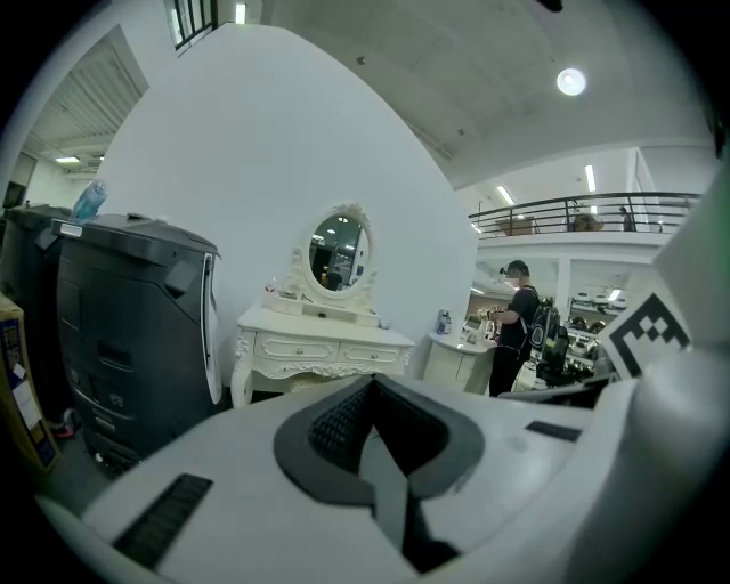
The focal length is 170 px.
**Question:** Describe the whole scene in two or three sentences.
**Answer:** A wide fisheye view shows a bright indoor space with white walls, an ornate white vanity against one wall and large dark bins on the left. A person in dark clothes and a cap stands on the right beside a white counter, with a railed upper level behind. Part of the gripper, pale with dark textured pads, fills the foreground.

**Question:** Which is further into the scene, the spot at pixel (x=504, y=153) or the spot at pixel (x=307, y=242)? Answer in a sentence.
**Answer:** The spot at pixel (x=504, y=153) is more distant.

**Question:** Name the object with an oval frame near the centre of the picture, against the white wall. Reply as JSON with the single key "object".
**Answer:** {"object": "mirror"}

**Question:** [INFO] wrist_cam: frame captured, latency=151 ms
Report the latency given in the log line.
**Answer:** The logged latency is 151 ms.

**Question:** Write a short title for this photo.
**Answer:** Gripper's view of a white-walled workspace

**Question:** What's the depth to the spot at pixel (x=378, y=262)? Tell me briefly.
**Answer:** Maybe 135 cm.

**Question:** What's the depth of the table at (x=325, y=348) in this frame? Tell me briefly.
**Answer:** 81 cm, roughly.

